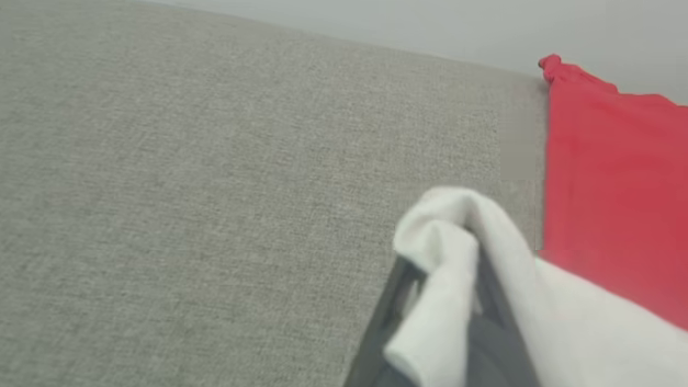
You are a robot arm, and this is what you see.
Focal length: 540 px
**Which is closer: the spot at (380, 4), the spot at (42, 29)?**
The spot at (42, 29)

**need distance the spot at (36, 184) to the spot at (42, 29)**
6.2 inches

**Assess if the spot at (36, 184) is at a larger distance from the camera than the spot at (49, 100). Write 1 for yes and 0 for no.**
0

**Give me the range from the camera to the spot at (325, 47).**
14.3 inches

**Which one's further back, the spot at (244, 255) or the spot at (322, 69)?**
The spot at (322, 69)

